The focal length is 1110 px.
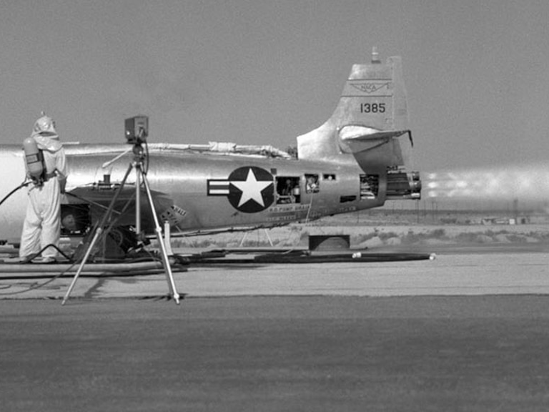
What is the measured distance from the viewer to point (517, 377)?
726 centimetres

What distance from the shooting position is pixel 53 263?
62.8ft

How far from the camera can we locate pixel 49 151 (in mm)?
18375

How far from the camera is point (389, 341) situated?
8872 mm

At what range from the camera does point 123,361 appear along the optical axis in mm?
8111

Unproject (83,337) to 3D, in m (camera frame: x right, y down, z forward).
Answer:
(-1.60, 1.10, 9.38)

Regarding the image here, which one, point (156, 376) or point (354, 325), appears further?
point (354, 325)

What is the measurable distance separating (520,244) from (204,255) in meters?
9.92

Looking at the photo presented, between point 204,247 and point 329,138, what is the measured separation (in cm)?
634

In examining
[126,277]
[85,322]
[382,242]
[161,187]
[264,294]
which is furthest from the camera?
[382,242]

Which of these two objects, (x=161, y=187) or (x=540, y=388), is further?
(x=161, y=187)

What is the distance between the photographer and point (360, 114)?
2633cm

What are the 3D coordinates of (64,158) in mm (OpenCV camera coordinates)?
(-3600, -817, 19022)

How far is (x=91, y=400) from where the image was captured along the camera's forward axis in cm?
669

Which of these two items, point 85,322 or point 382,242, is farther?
point 382,242

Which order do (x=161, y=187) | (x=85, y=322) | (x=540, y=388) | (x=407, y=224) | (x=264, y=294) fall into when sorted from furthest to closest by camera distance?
(x=407, y=224), (x=161, y=187), (x=264, y=294), (x=85, y=322), (x=540, y=388)

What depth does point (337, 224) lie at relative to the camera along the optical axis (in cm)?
6736

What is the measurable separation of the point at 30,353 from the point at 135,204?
36.1 ft

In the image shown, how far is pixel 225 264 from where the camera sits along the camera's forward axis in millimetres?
20368

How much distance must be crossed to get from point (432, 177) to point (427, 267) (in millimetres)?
9859

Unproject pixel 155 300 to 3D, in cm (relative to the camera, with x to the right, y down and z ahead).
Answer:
(-135, 107, 1271)

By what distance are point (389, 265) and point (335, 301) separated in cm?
722

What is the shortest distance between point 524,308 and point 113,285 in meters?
5.88
